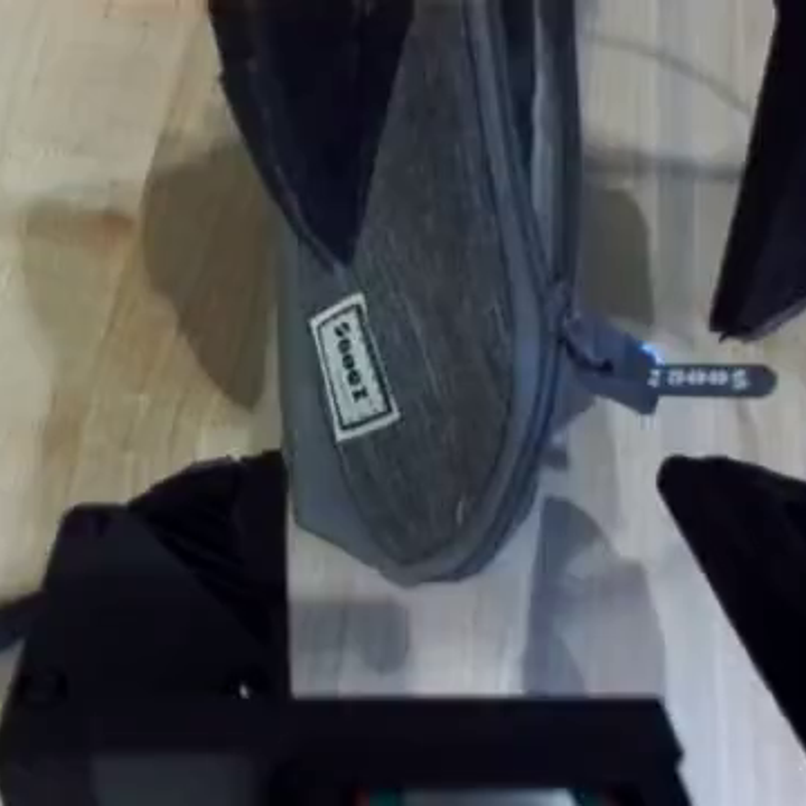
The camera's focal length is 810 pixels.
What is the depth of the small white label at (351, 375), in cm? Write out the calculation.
Physical span ≈ 3.7 cm
Opposite edges: (330, 307), (369, 431)
Span in the image = sqrt((369 - 330)^2 + (431 - 307)^2) = 130 px
Depth = focal length * physical span / span in the image = 810 * 3.7 / 130 = 23.1 cm
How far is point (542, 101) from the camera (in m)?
0.200
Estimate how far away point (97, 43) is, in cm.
29.7
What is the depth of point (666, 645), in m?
0.260
